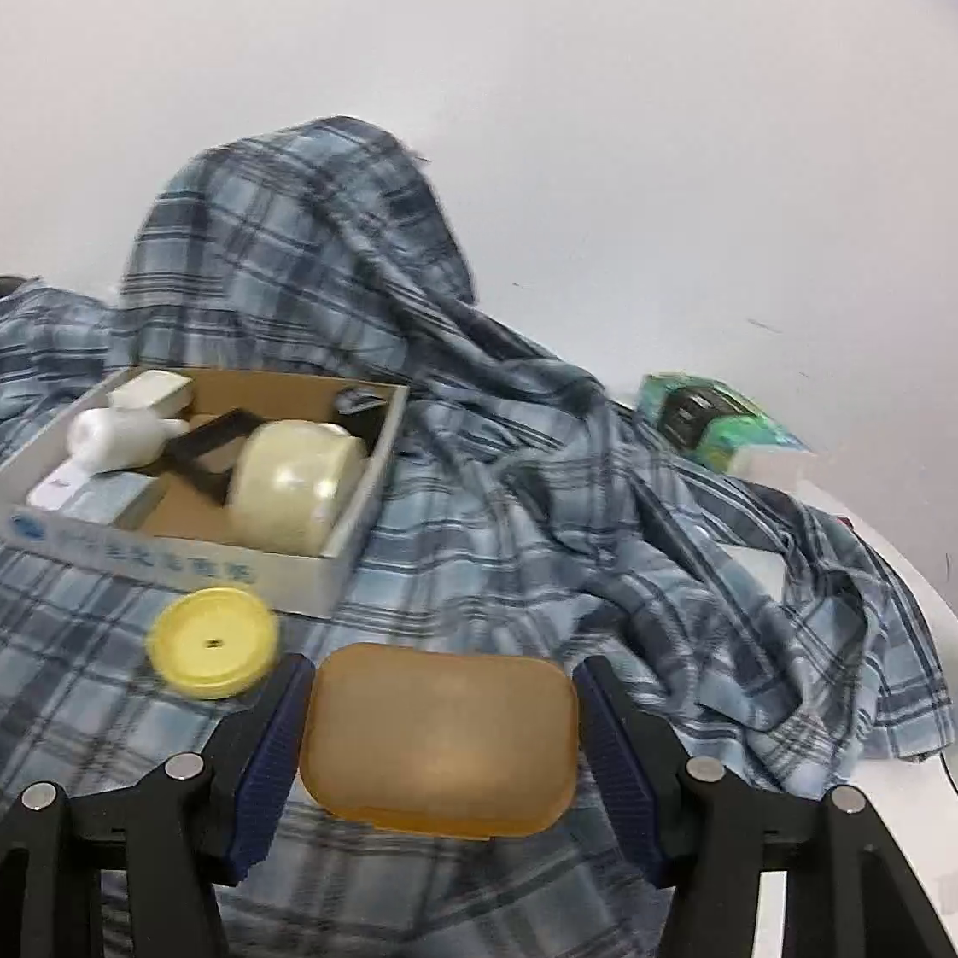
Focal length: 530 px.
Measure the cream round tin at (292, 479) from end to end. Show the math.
Real span ≈ 6.5 cm
Edge pixels: (258, 549), (322, 422)
Apparent span = √((322 - 258)² + (549 - 422)²) = 142 px
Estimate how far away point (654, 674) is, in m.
0.19
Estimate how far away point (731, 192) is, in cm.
35.1
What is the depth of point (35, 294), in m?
0.37
